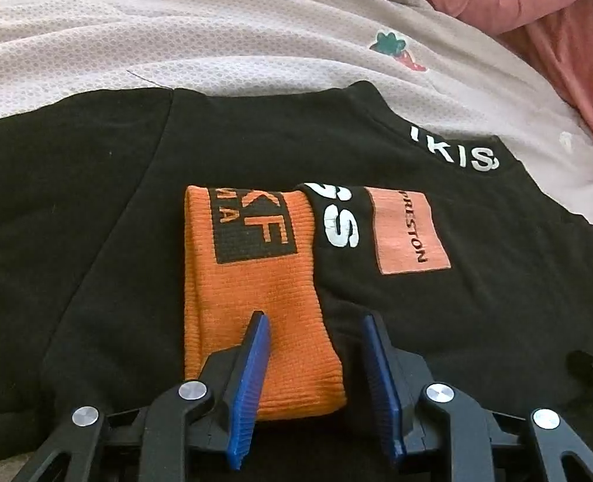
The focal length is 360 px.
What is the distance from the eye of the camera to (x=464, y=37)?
0.366 metres

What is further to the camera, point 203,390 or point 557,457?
point 203,390

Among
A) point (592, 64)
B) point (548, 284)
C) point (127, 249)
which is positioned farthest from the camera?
point (592, 64)

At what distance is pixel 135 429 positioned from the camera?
0.224ft

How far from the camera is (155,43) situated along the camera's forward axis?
7.53 inches

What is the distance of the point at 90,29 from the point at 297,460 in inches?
9.99

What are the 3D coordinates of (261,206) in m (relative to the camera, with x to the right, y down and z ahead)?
(-0.014, -0.014, 0.139)

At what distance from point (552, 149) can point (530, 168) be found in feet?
0.355

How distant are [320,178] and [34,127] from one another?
0.138 meters

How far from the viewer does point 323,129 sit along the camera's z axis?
0.190 meters

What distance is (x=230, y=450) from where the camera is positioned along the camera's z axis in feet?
0.209

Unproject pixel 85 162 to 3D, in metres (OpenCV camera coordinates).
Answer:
(-0.086, -0.031, 0.126)

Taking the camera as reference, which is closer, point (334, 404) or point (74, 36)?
point (334, 404)

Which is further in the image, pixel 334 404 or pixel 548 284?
pixel 548 284

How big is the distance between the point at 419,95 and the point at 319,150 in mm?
134

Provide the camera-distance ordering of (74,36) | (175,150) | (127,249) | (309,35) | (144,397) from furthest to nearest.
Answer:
(309,35) → (74,36) → (175,150) → (127,249) → (144,397)

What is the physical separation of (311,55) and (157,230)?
0.607 feet

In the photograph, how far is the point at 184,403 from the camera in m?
0.072

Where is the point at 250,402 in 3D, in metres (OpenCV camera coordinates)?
(-0.012, 0.040, 0.082)

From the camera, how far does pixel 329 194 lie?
0.512ft

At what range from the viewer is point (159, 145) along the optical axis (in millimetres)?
145

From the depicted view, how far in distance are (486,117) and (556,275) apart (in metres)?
0.159

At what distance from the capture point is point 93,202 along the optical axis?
0.391ft
